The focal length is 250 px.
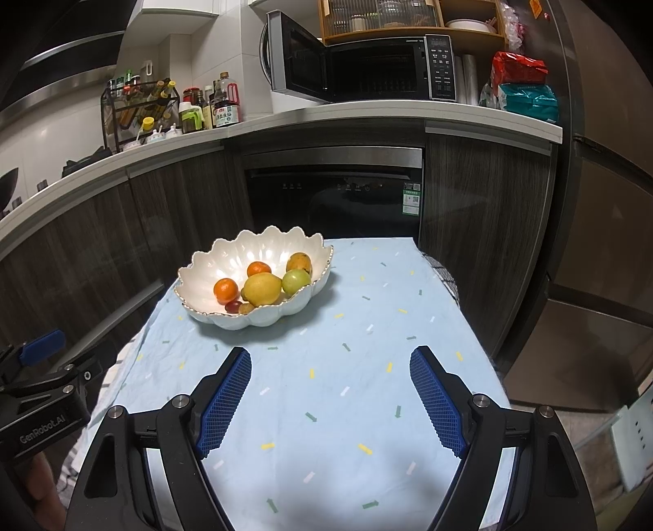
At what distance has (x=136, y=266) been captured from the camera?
0.544m

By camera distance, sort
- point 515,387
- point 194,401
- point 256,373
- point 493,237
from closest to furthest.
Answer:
point 194,401 → point 256,373 → point 493,237 → point 515,387

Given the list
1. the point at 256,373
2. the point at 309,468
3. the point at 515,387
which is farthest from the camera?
the point at 515,387

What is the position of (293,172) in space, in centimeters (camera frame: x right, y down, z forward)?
(-10.9, -32.2, 69.4)

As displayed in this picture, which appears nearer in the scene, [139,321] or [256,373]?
[256,373]

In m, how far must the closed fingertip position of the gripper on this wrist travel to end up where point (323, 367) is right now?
0.187

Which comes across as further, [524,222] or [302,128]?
[302,128]

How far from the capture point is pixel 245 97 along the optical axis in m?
0.737

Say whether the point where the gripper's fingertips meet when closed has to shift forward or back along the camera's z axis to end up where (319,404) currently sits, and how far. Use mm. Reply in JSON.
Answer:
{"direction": "forward", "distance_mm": 127}

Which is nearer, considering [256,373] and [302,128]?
[256,373]

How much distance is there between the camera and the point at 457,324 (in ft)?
1.083

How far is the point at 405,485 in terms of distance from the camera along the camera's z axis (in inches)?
6.48

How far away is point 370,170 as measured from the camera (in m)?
0.589

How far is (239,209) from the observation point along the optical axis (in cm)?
85.1

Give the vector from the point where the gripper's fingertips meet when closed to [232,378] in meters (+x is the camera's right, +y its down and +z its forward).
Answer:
(-0.040, 0.002, -0.038)

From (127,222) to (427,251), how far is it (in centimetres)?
81.1

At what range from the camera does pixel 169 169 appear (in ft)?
1.840

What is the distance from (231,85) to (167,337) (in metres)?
0.892

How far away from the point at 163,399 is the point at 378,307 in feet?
1.137

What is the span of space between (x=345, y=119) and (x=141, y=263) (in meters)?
0.669

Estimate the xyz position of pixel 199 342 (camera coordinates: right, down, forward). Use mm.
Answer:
(-202, 94, 345)

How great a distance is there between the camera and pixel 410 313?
0.367 meters

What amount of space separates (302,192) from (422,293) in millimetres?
489

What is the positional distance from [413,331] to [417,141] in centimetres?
43.5

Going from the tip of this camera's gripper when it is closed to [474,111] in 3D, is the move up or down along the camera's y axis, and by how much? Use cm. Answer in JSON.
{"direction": "up", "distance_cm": 38.9}

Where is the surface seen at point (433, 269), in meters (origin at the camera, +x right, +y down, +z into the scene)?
(0.197, -0.023, 0.451)

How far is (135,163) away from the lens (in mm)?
456
